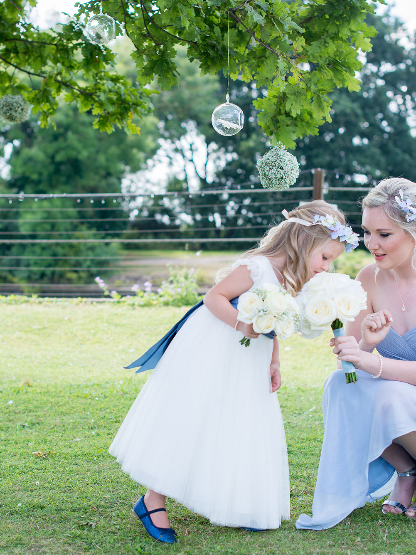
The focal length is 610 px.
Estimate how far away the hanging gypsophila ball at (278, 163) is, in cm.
364.6
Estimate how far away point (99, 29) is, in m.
3.850
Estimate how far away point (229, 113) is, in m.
3.559
